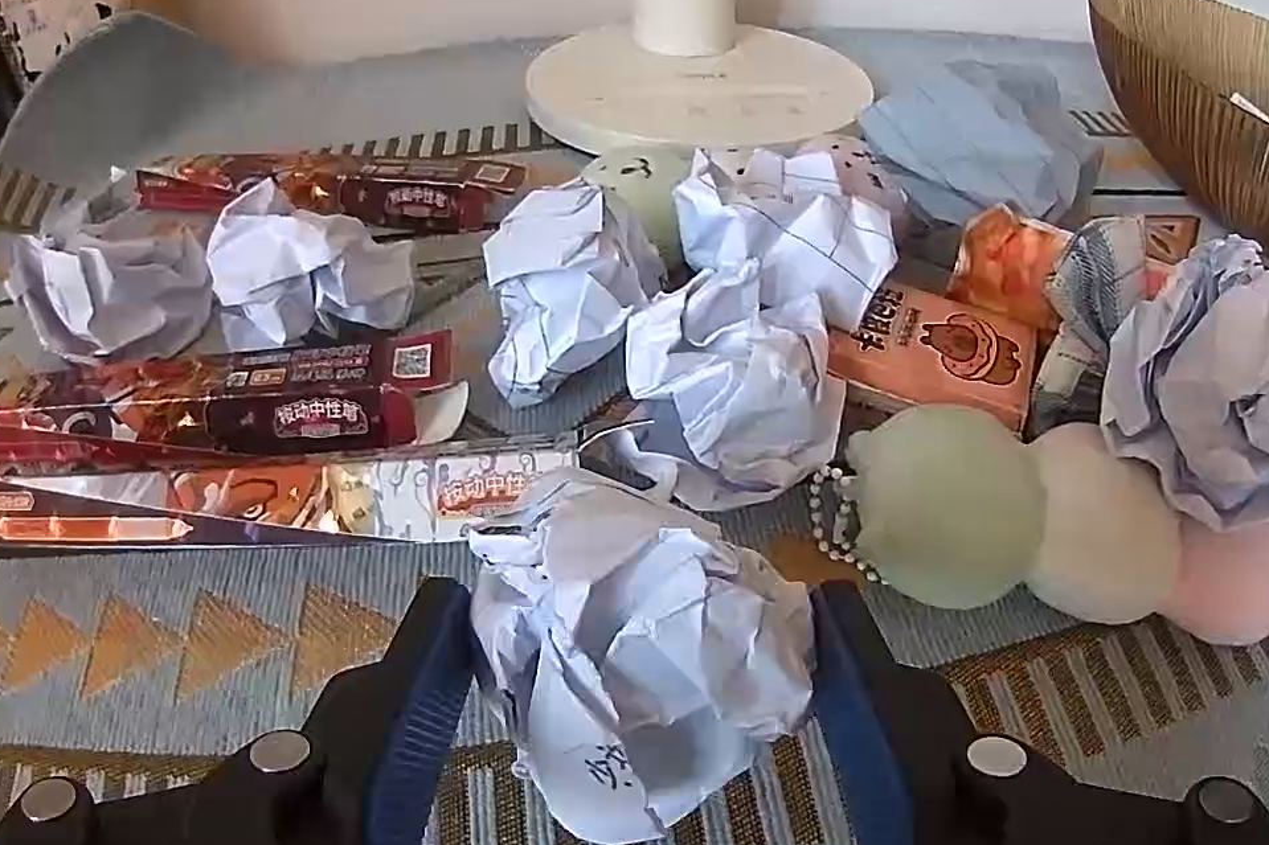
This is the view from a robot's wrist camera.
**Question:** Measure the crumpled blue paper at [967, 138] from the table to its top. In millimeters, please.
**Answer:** 68

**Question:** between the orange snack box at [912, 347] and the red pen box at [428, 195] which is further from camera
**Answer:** red pen box

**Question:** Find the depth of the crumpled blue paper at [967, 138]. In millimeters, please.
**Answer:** 209

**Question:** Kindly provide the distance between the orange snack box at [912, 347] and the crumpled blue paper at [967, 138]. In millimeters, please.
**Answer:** 66

